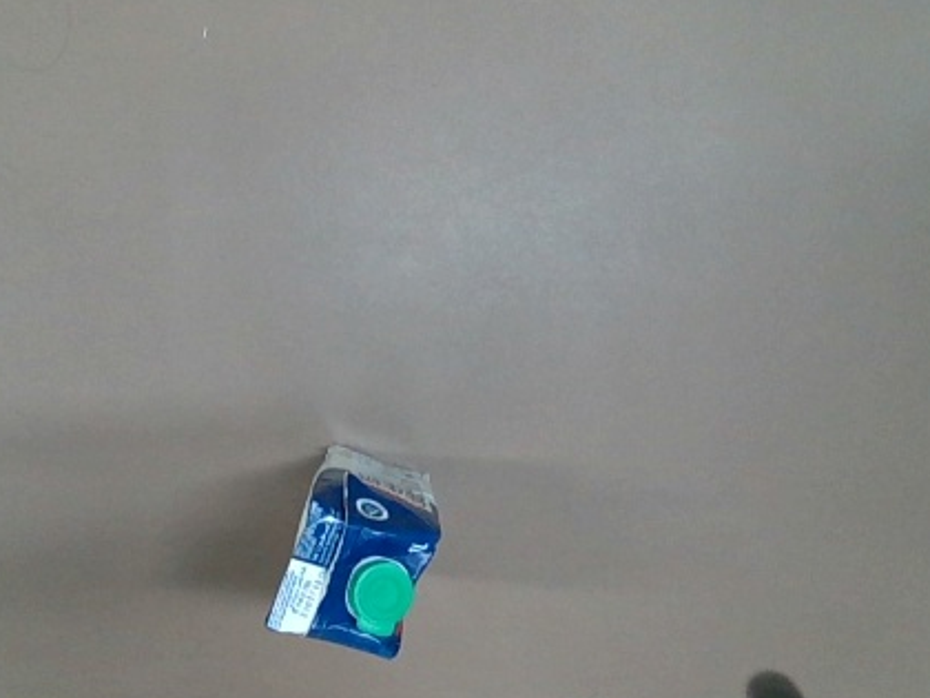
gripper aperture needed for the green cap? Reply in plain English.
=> It's about 3.1 cm across.
